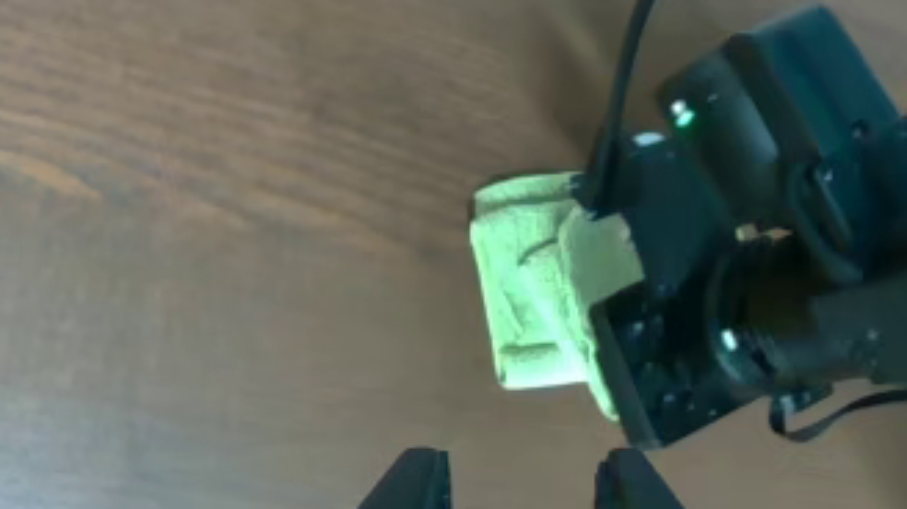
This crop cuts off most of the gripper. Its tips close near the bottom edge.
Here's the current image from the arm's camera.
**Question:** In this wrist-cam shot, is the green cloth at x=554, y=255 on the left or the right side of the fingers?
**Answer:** From what I can see, right.

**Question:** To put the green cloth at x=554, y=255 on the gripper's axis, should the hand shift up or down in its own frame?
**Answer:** Move down.

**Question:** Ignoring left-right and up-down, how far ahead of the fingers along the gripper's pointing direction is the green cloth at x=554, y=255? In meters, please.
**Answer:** Looks like 0.351 meters.

